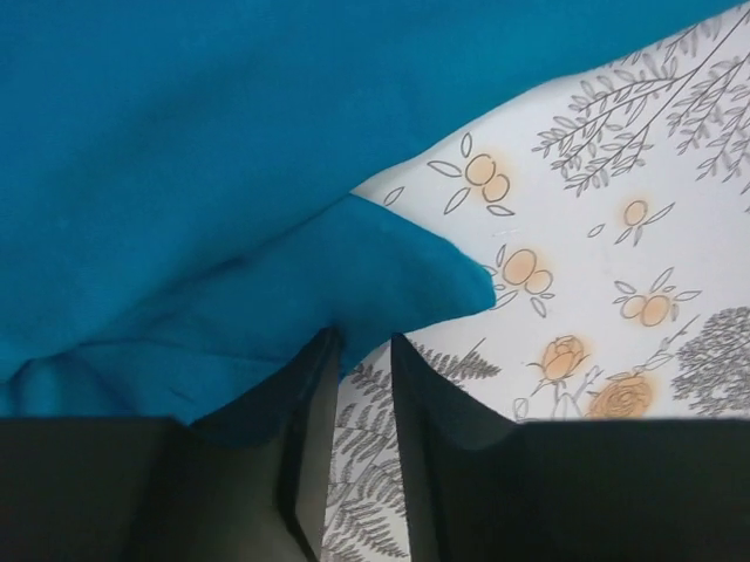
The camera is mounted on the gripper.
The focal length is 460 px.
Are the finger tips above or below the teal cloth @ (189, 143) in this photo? below
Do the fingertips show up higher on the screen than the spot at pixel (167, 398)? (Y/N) Y
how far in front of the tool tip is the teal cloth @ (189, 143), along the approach 1.3 cm
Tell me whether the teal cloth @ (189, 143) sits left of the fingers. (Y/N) Y
